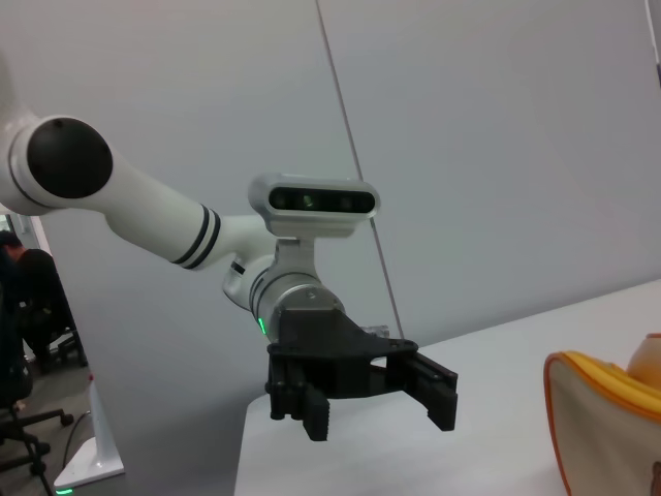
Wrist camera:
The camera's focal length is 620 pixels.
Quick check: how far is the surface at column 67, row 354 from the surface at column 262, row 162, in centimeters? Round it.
412 cm
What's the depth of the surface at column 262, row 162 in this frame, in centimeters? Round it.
75 cm
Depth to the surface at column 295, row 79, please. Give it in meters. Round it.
0.74 m
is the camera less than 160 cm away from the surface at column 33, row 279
no
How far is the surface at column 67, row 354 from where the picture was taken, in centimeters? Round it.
437 cm
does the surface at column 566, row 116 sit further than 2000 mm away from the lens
no
